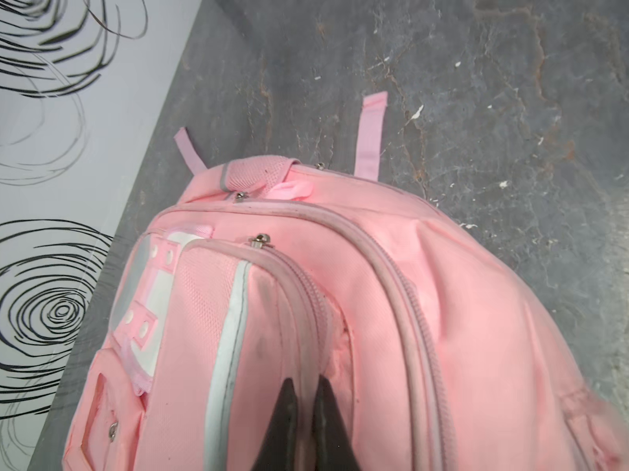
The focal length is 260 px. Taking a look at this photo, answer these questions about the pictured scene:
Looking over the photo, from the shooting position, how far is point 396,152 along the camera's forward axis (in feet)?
0.865

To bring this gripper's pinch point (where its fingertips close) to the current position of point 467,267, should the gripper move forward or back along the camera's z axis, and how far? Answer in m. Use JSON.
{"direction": "forward", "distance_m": 0.018}

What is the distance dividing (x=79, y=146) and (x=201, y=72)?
258 mm

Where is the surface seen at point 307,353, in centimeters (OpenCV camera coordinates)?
(-0.2, 3.7, 8.7)

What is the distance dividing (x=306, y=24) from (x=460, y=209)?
348 mm

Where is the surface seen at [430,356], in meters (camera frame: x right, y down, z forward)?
(0.039, 0.039, 0.090)

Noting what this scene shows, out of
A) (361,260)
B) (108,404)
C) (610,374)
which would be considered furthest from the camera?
(108,404)

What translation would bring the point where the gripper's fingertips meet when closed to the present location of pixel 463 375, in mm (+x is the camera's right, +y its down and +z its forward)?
(56, -6, 1)

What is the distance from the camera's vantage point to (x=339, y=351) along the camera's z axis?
0.097 metres

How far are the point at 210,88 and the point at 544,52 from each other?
1.517 ft

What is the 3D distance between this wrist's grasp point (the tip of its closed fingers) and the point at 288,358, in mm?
13

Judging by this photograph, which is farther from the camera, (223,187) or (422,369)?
(223,187)

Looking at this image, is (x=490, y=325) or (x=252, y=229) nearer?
(x=490, y=325)

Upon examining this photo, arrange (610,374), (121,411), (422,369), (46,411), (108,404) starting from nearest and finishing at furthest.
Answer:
1. (422,369)
2. (610,374)
3. (121,411)
4. (108,404)
5. (46,411)

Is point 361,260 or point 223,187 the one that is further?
point 223,187

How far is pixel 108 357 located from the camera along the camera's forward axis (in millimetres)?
227

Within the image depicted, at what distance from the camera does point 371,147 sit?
10.97 inches

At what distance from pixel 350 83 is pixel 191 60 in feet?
1.357

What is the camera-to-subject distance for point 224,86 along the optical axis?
0.452 m

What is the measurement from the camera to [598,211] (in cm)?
18.1

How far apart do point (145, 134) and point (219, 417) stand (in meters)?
0.628

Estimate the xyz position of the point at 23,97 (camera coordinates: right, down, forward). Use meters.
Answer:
(-0.467, -0.208, 0.411)

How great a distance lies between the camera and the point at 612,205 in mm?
179

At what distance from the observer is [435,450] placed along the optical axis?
82mm

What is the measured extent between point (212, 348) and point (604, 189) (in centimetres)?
26.3

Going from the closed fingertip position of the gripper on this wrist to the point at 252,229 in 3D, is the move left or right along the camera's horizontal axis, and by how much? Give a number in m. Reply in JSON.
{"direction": "left", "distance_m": 0.035}

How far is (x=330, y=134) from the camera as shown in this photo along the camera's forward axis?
0.309 meters
